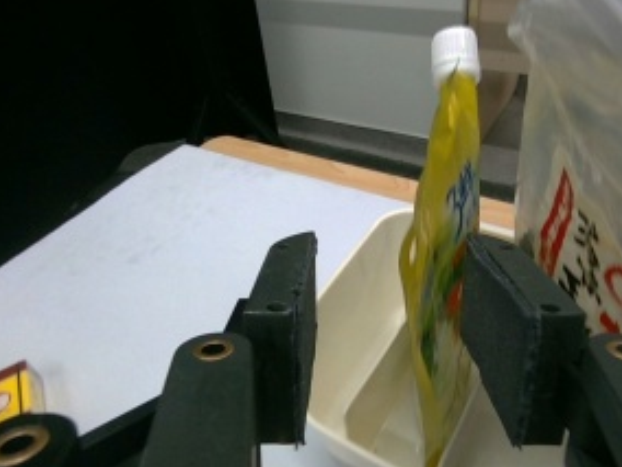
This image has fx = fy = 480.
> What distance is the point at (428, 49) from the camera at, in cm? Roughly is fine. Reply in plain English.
The depth of the point at (428, 49) is 137 cm.
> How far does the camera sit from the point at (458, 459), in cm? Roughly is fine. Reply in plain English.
The distance between the lens and the point at (458, 459) is 27 cm.
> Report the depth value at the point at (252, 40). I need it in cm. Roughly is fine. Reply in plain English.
The point at (252, 40) lies at roughly 135 cm from the camera.
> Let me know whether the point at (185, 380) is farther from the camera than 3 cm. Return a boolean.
true
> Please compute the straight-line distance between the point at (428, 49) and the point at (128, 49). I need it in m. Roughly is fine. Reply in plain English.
The estimated distance from the point at (128, 49) to the point at (428, 49) is 0.90 m.
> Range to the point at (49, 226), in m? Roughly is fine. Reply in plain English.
The range from the camera to the point at (49, 226) is 1.53 m.
